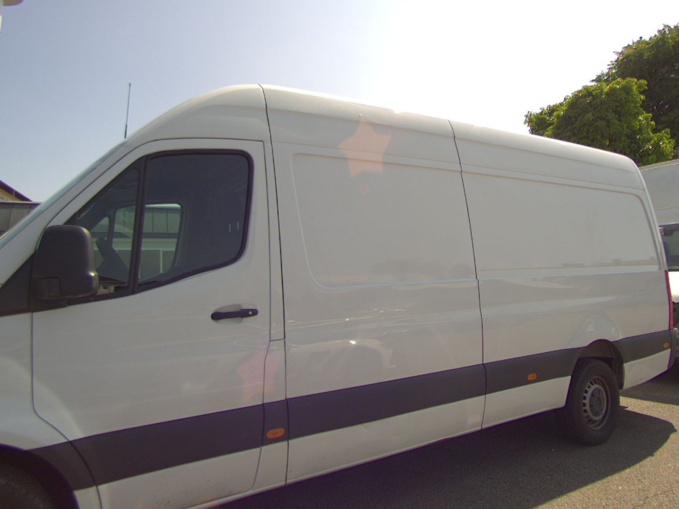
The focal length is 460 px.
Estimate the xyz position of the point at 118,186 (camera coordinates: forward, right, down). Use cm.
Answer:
(218, -106, -32)

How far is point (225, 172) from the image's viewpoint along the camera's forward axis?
2.56 meters

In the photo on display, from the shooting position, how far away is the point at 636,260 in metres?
4.52

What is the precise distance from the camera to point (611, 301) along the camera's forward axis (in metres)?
4.18

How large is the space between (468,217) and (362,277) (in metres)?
1.07

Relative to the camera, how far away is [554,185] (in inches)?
157

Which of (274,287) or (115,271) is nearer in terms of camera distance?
(115,271)

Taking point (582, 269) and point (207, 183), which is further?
point (582, 269)

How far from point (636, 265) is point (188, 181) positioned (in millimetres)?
4306

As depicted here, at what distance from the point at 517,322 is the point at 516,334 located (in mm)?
98

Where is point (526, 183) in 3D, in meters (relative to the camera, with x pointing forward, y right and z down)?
(3.83, 1.56, -0.57)

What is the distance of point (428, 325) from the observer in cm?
299

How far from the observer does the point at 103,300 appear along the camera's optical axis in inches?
84.0

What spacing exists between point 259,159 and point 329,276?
0.76 meters

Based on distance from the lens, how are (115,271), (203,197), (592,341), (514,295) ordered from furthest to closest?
(592,341)
(514,295)
(203,197)
(115,271)

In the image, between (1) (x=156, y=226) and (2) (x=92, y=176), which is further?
(1) (x=156, y=226)

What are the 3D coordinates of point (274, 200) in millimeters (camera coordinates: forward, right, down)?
(2553, -367, -289)

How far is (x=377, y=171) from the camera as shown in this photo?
2.99 metres

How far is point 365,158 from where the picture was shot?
2950mm

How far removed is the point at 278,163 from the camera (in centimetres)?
261

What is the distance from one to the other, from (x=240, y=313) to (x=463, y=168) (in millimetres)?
2020

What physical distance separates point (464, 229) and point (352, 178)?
3.28 feet

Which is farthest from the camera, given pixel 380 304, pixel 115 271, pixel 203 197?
pixel 380 304
